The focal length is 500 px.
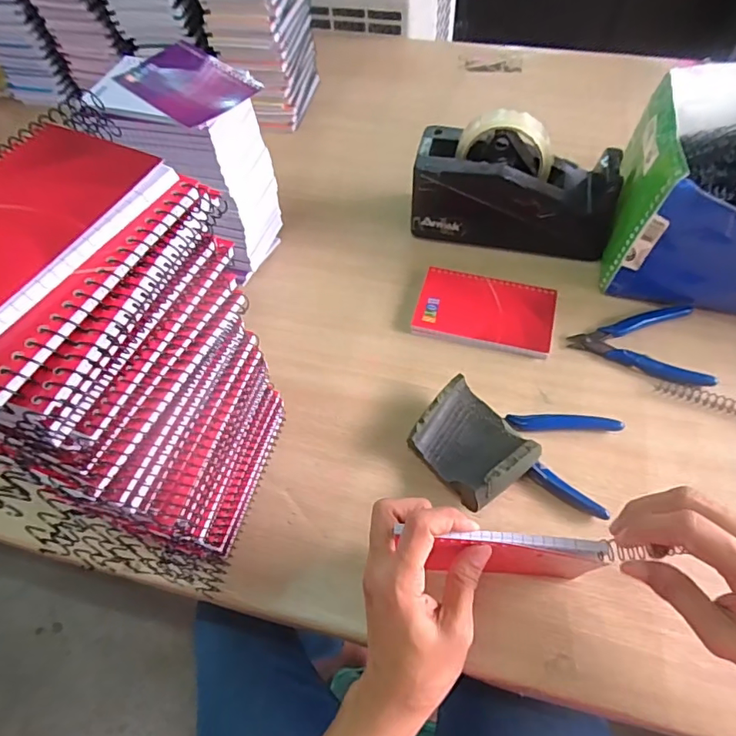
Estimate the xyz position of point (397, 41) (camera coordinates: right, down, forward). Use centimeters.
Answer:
(4.8, -53.1, 81.8)

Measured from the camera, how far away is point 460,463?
1.293ft

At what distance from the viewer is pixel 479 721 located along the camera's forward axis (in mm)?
470

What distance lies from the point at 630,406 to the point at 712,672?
0.660 ft

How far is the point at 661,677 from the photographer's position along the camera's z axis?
332 mm

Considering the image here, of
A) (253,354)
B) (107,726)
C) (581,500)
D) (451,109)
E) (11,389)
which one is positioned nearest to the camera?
(11,389)

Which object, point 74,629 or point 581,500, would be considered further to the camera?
point 74,629

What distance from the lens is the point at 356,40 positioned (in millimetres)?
827

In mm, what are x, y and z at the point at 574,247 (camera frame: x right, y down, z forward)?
(220, -128, 534)

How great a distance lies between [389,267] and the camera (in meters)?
0.55

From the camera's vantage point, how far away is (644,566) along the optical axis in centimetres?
29.2

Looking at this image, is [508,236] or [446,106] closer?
[508,236]

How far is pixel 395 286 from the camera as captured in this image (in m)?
0.54

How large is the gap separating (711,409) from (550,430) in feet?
0.47

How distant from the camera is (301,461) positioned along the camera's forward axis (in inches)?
16.70

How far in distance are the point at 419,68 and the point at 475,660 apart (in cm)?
77.8

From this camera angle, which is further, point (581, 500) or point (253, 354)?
point (581, 500)

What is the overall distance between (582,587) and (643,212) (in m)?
0.32

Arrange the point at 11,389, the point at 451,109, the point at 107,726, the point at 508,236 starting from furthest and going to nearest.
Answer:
the point at 107,726
the point at 451,109
the point at 508,236
the point at 11,389

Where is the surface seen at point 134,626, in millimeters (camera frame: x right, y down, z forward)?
(-598, 661, 1286)

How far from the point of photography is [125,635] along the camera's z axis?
1.29 meters

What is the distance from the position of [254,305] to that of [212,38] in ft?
1.19

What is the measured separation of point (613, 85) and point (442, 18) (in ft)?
1.45
